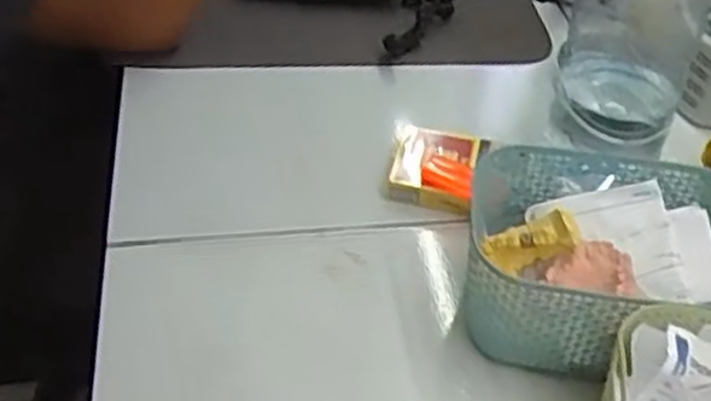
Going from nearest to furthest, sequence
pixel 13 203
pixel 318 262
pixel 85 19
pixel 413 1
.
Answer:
pixel 318 262, pixel 85 19, pixel 413 1, pixel 13 203

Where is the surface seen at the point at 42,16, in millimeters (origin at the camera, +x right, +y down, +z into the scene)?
(-256, -151, 720)

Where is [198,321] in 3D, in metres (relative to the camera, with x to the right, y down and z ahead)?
(-0.106, 0.082, 0.591)

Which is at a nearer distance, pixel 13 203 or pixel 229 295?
pixel 229 295

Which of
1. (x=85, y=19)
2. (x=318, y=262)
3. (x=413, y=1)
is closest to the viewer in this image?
(x=318, y=262)

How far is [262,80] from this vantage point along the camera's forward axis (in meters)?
0.726

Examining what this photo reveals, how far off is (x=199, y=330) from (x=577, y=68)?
12.95 inches

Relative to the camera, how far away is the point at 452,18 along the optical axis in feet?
2.600

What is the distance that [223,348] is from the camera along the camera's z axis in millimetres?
590

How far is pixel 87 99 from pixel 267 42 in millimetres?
169

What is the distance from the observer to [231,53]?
737 millimetres

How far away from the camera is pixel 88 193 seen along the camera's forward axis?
0.876 meters

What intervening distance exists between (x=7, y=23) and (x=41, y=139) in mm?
145

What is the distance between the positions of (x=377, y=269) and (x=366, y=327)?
3.9cm

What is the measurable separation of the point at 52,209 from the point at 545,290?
59.9 centimetres

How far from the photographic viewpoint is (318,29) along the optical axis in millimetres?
792

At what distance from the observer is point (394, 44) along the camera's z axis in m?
0.733

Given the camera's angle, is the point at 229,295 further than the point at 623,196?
Yes

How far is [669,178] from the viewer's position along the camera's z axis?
53.8 centimetres

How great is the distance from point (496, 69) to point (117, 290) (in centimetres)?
37.1

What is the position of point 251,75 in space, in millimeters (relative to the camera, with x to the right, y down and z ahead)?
(-86, -104, 726)

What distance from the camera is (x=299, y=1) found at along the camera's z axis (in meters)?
0.813

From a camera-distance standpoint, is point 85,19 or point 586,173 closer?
point 586,173
